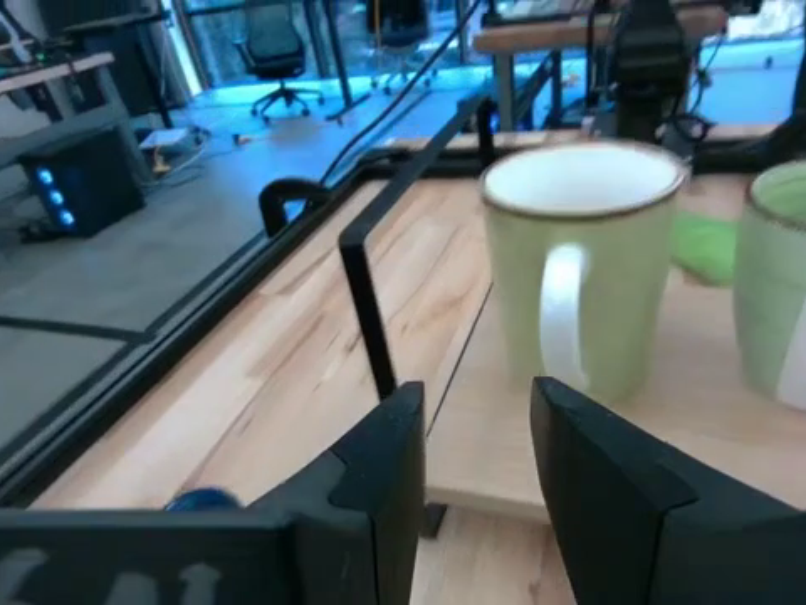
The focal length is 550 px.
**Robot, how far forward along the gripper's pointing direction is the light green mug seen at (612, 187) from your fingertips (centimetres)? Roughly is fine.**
18

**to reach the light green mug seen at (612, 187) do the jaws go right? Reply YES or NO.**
YES

